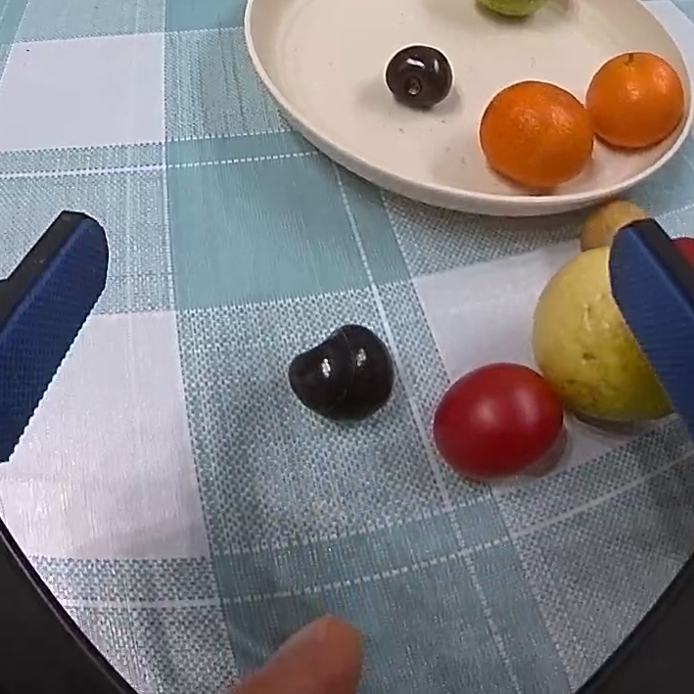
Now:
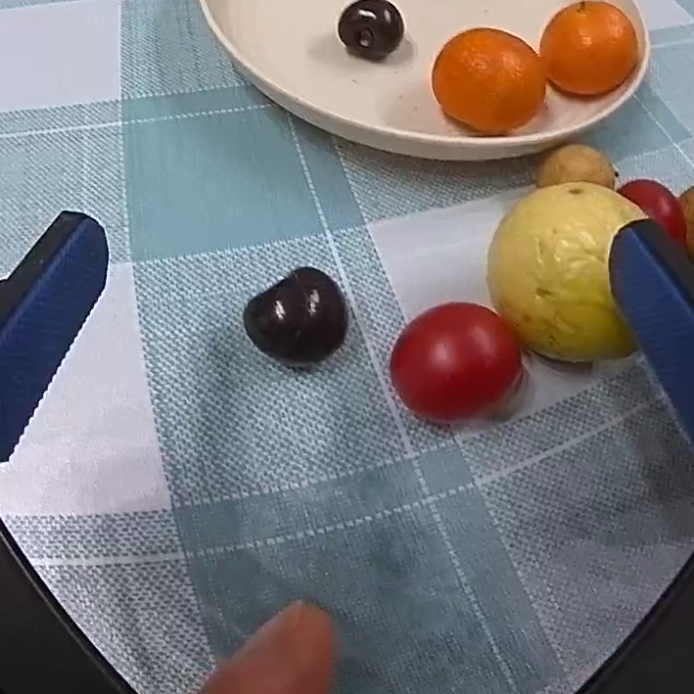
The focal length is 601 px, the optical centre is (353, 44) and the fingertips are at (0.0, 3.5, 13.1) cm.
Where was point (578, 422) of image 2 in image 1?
[613, 477]
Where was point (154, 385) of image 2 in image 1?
[195, 435]
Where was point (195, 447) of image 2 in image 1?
[235, 498]
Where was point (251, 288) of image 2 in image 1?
[295, 341]
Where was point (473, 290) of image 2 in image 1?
[517, 351]
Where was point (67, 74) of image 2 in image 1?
[107, 113]
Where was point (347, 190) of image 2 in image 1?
[393, 244]
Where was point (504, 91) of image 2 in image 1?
[552, 147]
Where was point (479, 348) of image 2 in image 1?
[521, 408]
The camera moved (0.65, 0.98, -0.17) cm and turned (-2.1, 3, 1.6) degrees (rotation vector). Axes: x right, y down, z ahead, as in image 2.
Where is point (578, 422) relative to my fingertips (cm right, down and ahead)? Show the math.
In image 1: (613, 477)
Lens distortion: too large to triangulate
Depth ≈ 13.0 cm
Right of the camera ≈ 6.1 cm
Down from the camera ≈ 10.2 cm
From the fingertips = (right, down, depth) - fingertips = (6.1, 10.2, 13.0) - (0.0, 3.5, 13.1) = (6.1, 6.7, -0.1) cm
Between the fingers? no
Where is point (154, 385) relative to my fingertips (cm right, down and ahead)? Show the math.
In image 1: (195, 435)
Lens distortion: too large to triangulate
Depth ≈ 13.1 cm
Right of the camera ≈ -5.1 cm
Down from the camera ≈ 8.8 cm
From the fingertips = (right, down, depth) - fingertips = (-5.1, 8.8, 13.1) - (0.0, 3.5, 13.1) = (-5.1, 5.3, 0.0) cm
Between the fingers? no
